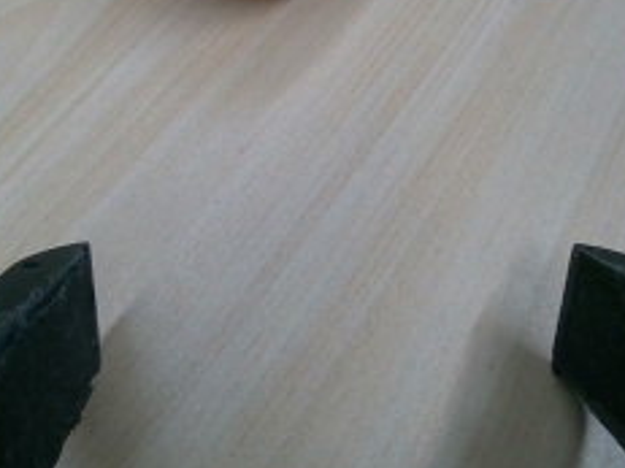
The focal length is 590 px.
Find the distance between the point at column 71, row 179 and the camera.
=> 118 mm
Could you check if the point at column 206, row 431 is closer to the camera than 180 mm? (Y/N)
=> Y
How far are the point at column 206, row 431 and the point at column 618, row 31 from each other?
=> 134 mm
I need to know if the point at column 618, row 31 is closer than 90 mm to the camera. (Y/N)
=> N
